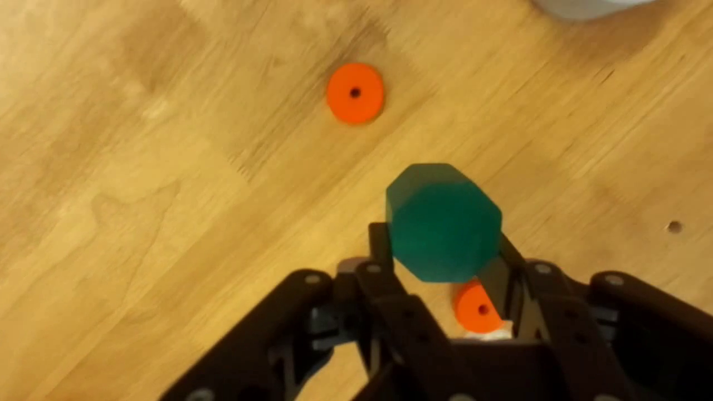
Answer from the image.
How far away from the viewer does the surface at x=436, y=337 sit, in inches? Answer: ~3.5 in
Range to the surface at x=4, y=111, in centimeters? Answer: ~27.8 cm
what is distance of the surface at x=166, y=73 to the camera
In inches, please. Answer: ~10.7 in
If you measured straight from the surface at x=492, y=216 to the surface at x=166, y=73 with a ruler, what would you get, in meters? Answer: ~0.234 m
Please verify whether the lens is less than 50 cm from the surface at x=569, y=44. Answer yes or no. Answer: yes
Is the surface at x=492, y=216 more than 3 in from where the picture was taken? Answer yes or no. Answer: yes
